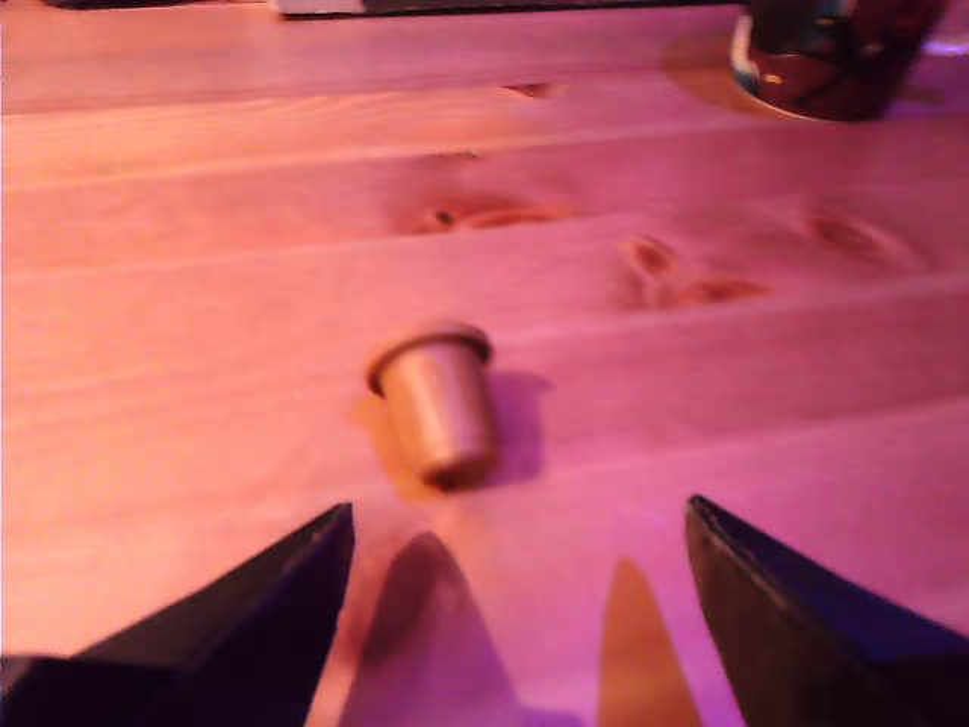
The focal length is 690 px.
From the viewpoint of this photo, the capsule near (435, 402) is 14.7 cm away.
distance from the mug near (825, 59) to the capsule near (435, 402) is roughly 21.7 cm
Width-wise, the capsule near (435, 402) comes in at 2.3 cm.
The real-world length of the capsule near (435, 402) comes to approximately 3.8 cm.
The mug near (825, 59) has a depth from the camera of 26.0 cm.
